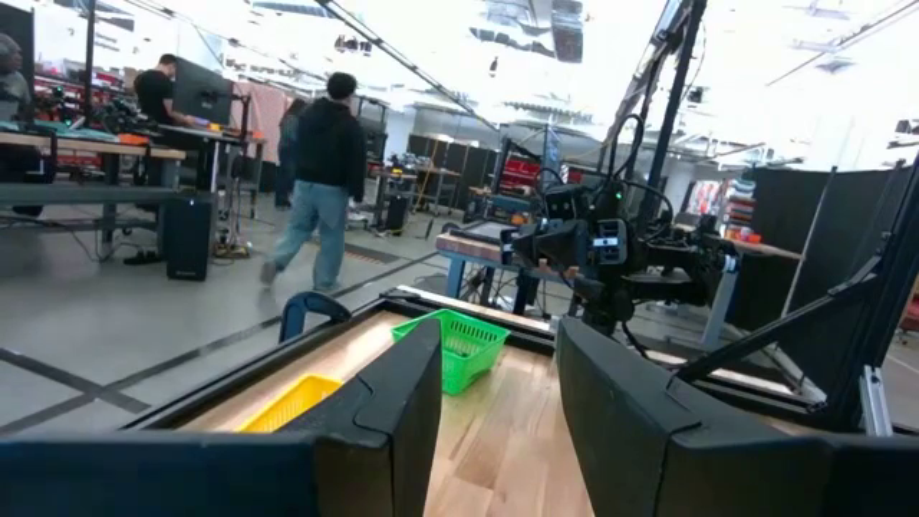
Do the fingers need to come up or go down in the wrist cam's view to aim at the yellow bin located at (313,387)?
=> Down, in its own frame.
How much further along its pointing direction must the tool tip go to reach the level of the yellow bin located at (313,387)? A rough figure will do.
=> Around 10 in to go.
To grab the yellow bin located at (313,387), do I steer left or right?
=> I'm going with left.
